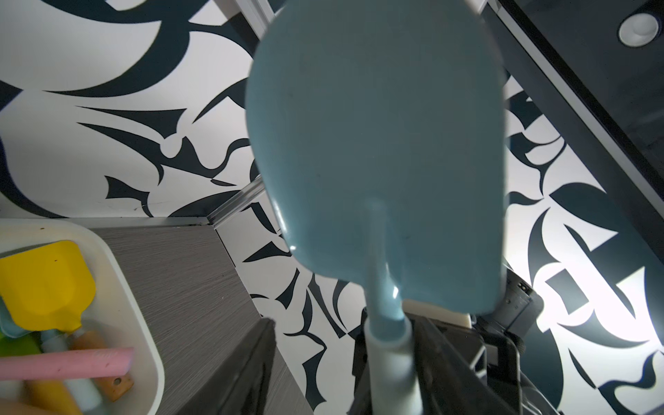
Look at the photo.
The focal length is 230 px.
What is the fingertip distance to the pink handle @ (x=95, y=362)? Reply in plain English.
Something like 31.0 centimetres.
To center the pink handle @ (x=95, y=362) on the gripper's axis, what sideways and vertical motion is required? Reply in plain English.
Move 25.3 centimetres to the left and 16.1 centimetres down.
